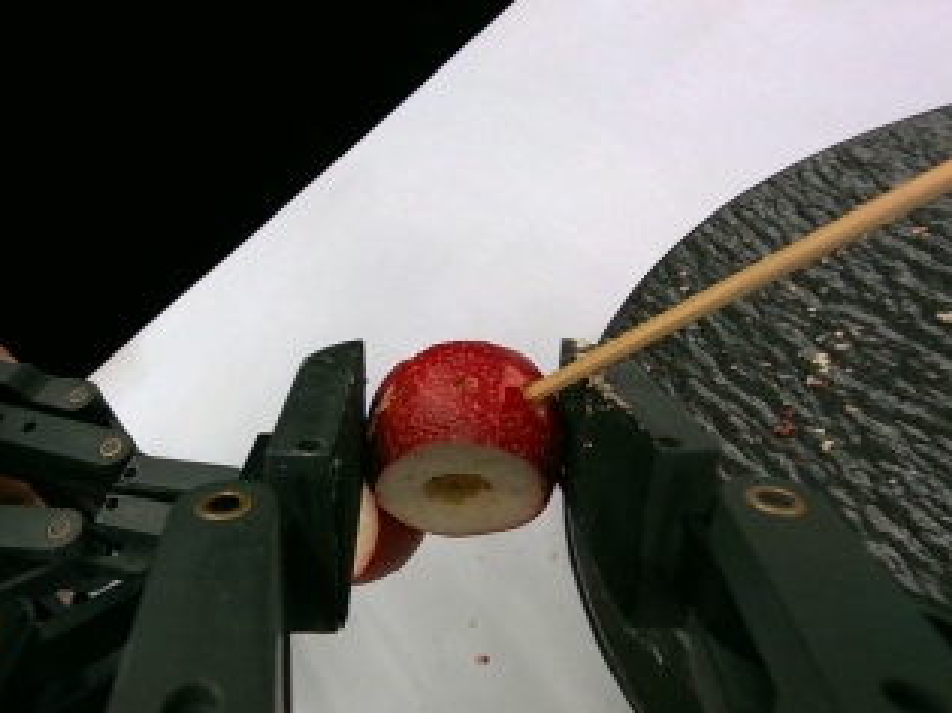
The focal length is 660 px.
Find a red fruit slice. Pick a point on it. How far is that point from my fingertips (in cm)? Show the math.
Where the fingertips would meet: pixel (470, 412), depth ≈ 11.2 cm
Red fruit slice: pixel (460, 439), depth ≈ 8.9 cm
Forward = object depth − fingertip depth = 8.9 − 11.2 = -2.3 cm
Right of the fingertips ≈ -0.3 cm
Down from the fingertips ≈ 0.2 cm
Total distance = √(forward² + right² + down²) = √((-2.3)² + (-0.3)² + 0.2²) = 2.3 cm
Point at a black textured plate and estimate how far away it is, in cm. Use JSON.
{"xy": [865, 382], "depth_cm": 16.3}
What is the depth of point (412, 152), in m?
0.413
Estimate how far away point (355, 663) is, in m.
0.205
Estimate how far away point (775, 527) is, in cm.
6.6
